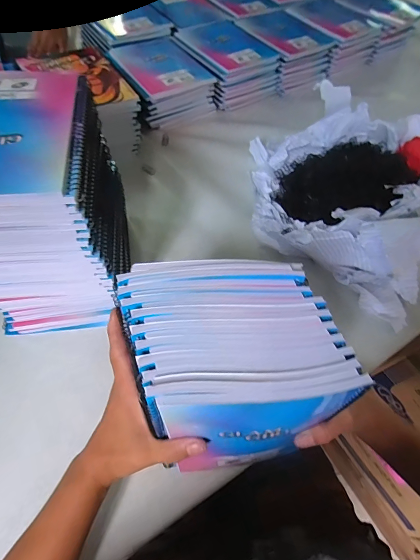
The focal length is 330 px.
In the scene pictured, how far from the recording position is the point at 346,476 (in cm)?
103.7

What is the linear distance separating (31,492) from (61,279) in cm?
22.6

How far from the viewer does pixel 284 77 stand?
2.532 feet

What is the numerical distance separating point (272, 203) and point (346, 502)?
0.47 meters

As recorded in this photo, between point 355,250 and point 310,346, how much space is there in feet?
0.85

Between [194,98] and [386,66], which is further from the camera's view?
[386,66]

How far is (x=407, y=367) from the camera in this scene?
0.62 m

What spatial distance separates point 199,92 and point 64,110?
445 mm

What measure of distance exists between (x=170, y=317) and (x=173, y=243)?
0.974 feet

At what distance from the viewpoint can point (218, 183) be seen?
2.015 ft

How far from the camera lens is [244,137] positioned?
71.5cm

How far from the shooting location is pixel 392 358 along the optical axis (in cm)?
65.2

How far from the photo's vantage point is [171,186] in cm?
61.1

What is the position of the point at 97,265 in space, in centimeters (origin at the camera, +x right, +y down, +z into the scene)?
(-12.0, -1.5, 35.2)

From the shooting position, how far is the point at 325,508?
45.1 cm

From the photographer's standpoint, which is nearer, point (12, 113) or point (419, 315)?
point (12, 113)

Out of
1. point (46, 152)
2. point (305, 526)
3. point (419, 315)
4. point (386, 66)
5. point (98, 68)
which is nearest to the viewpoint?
point (46, 152)

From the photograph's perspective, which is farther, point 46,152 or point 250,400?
point 46,152

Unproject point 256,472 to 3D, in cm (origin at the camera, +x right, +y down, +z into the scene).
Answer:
(7.3, 30.3, 52.0)

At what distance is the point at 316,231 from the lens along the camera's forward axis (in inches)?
18.26

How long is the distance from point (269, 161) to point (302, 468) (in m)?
0.51

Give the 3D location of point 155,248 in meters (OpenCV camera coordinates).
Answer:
(-0.087, -0.049, 0.526)

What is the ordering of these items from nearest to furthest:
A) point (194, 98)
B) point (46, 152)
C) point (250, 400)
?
point (250, 400) → point (46, 152) → point (194, 98)
